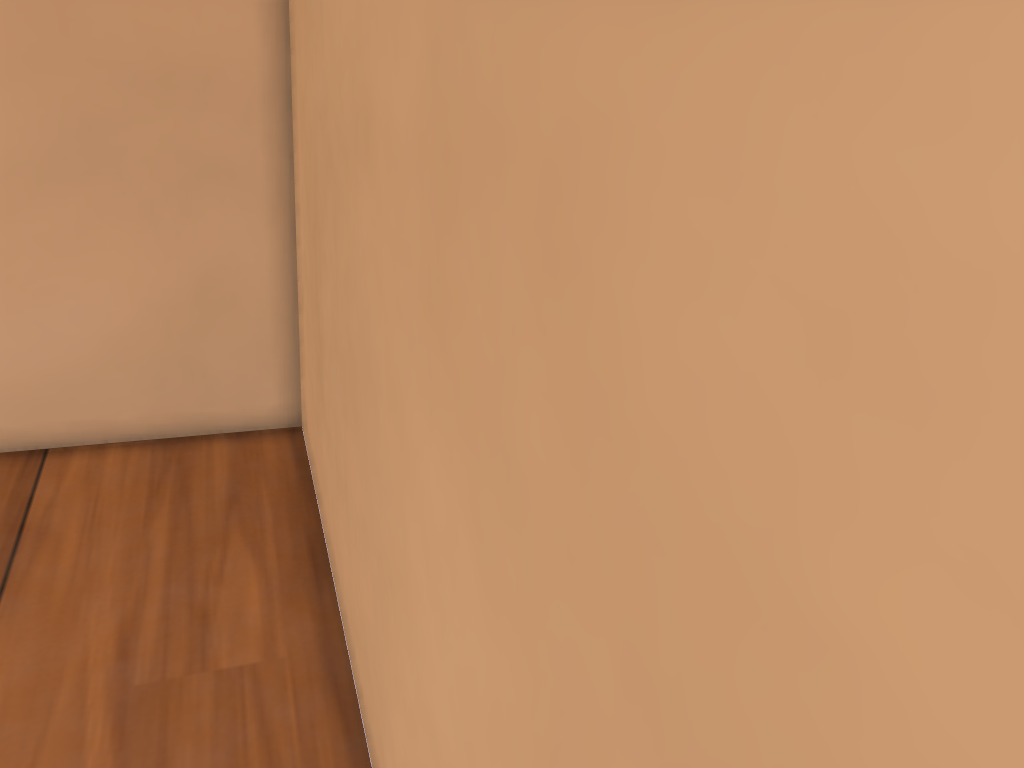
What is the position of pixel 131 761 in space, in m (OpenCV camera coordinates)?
(-0.330, 0.327, 0.647)

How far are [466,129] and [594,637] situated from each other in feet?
0.615

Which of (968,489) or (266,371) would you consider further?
(266,371)

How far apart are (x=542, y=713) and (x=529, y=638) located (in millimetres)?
24

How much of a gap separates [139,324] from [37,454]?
23.3 centimetres

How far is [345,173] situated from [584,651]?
17.68 inches

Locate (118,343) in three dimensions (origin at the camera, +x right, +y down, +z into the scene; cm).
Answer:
(-52.4, -5.4, 99.4)

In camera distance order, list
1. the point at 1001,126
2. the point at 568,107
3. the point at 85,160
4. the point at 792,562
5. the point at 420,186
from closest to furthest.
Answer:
the point at 1001,126 < the point at 792,562 < the point at 568,107 < the point at 420,186 < the point at 85,160

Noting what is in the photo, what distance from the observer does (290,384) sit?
110.6 cm

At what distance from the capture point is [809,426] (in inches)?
4.85

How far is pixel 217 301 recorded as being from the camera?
101.2 cm

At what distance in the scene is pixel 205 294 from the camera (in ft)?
3.289

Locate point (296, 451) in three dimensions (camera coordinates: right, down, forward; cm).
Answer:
(-31.4, 9.8, 108.7)

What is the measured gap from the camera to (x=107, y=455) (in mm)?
1031

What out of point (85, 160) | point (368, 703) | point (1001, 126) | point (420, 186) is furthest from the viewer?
point (85, 160)

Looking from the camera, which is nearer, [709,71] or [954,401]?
[954,401]

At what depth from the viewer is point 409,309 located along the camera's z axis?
39.5cm

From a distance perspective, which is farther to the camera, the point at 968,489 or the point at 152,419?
the point at 152,419

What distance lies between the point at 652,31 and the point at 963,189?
0.282 feet

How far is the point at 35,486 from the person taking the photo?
0.957m

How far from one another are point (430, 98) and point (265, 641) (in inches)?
25.05

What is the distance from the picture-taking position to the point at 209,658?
750 mm

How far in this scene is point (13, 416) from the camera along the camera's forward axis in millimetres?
993
